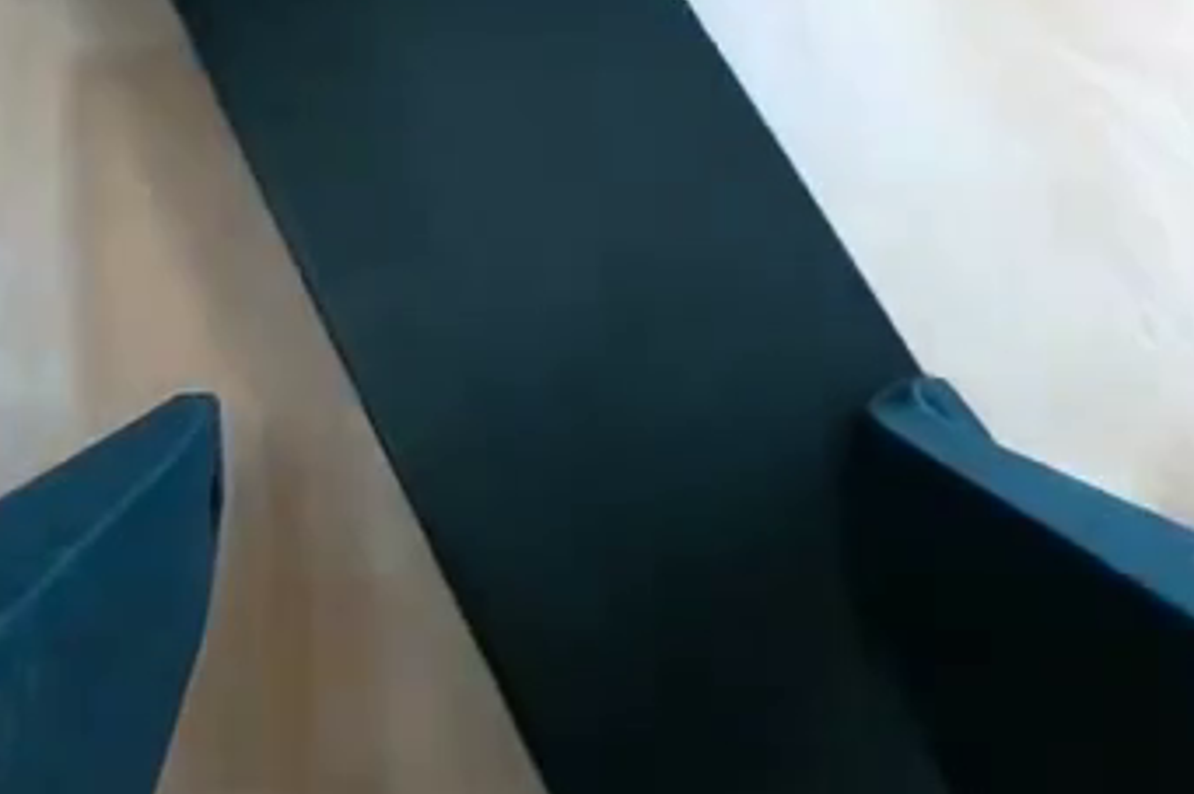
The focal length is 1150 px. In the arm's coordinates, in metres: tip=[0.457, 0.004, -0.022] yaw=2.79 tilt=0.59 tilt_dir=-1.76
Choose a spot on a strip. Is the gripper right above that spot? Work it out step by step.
Strip: at (502, 222)
Where the gripper would land: (544, 451)
Gap right in the image ≈ -0.003 m
Gap up in the image ≈ 0.019 m
Image right, in the arm's axes = (cos(yaw), sin(yaw)) = (cos(2.79), sin(2.79)) = (-0.939, 0.344)
Image up, in the arm's axes = (-sin(yaw), cos(yaw)) = (-0.344, -0.939)
Move = gap right × image right + gap up × image up = -0.003 × (-0.939, 0.344) + 0.019 × (-0.344, -0.939) = (-0.004, -0.019) m
Target = tip + move = (0.457, 0.004) + (-0.004, -0.019) = (0.453, -0.015) m
Distance to move = √((-0.004)² + (-0.019)²) = 0.019 m
Lined up (within 0.02 m)? 0.019 < 0.02, so yes
